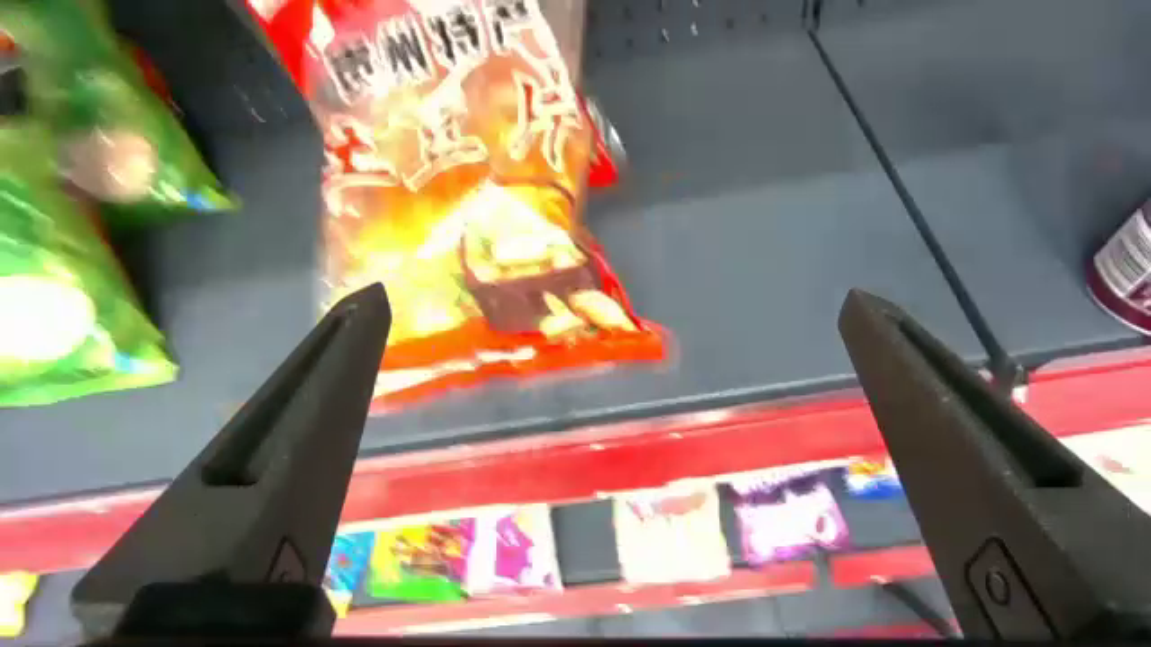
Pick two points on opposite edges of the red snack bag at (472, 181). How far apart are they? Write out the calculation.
True size ≈ 13.8 cm
Opposite edges: (326, 207), (588, 162)
Apparent size = √((588 − 326)² + (207 − 162)²) = 266 px
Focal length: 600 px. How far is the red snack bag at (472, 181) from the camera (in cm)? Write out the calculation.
Distance from the camera = focal length × true size ÷ apparent size = 600 × 13.8 ÷ 266 = 31.1 cm
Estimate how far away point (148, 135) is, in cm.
40.7
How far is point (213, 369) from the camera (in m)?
0.354
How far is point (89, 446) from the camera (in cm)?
33.9
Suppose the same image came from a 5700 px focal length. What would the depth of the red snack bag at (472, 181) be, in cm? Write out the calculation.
Distance from the camera = focal length × true size ÷ apparent size = 5700 × 13.8 ÷ 266 = 295.7 cm
